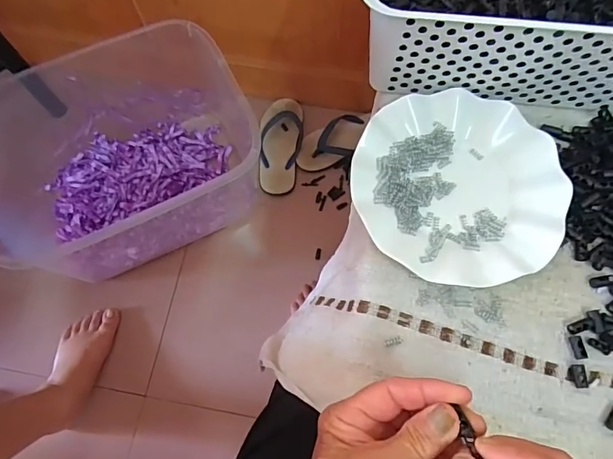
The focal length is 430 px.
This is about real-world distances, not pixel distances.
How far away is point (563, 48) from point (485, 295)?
208 mm

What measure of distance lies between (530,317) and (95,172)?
0.835 m

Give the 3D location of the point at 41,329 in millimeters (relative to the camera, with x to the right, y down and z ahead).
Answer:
(-547, 206, 888)

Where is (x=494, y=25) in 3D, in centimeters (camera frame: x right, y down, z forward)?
(14.4, -15.7, 33.1)

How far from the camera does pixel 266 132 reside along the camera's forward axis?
0.956 meters

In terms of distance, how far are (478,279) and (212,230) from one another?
0.641 m

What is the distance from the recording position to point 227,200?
90.4 cm

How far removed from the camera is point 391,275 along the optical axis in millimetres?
371

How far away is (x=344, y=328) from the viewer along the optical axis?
367 mm

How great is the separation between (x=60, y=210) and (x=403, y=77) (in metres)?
0.757

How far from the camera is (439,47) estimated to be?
0.360 m

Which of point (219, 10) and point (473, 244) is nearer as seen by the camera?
point (473, 244)

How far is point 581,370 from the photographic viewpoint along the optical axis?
0.340 meters

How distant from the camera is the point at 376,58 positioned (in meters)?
0.397

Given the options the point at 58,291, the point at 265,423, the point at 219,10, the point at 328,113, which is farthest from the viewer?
the point at 328,113

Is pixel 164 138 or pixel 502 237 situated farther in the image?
pixel 164 138

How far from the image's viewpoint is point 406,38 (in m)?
0.351

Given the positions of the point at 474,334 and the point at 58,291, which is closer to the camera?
the point at 474,334

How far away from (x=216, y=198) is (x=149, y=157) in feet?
0.531

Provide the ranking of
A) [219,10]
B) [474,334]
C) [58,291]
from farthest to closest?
[58,291], [219,10], [474,334]

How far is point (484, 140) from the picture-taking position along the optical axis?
40.5cm

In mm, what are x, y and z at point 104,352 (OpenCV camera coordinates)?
(-376, 229, 802)

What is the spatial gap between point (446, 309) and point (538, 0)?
0.281 m
